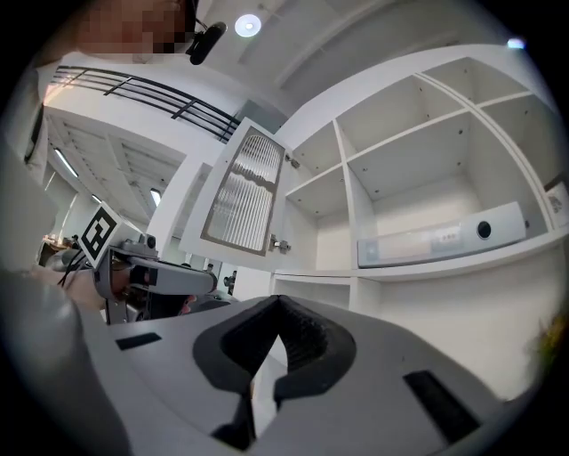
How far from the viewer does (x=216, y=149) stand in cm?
151.3

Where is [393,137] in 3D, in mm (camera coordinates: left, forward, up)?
(-284, 252, 234)

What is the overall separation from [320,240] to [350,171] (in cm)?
36.2

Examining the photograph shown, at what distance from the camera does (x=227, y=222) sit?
0.389 meters

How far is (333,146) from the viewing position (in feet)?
2.013

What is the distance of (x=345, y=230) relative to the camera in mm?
553

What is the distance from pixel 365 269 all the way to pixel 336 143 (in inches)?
24.96

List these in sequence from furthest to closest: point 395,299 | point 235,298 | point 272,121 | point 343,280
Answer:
point 272,121 > point 235,298 > point 395,299 > point 343,280

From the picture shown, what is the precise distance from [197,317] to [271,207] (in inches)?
18.18

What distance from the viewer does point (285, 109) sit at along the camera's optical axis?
2.783 metres

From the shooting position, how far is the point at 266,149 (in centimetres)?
55.8

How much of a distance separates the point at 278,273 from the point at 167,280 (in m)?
0.343

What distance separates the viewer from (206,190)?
1.199 ft

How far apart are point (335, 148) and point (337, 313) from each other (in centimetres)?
75.9

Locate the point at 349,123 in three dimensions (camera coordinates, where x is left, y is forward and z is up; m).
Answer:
(-0.297, 0.481, 0.472)

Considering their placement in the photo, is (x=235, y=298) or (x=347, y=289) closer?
(x=347, y=289)

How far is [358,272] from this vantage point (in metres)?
0.237

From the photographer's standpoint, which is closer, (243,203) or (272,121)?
(243,203)

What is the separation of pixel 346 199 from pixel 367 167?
0.579ft

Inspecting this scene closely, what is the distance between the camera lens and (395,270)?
0.188 m

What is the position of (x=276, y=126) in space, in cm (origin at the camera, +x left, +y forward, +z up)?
(21.3, 312.8, 272.3)

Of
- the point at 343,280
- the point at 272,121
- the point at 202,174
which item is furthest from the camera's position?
the point at 272,121

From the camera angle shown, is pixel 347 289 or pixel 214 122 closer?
pixel 347 289
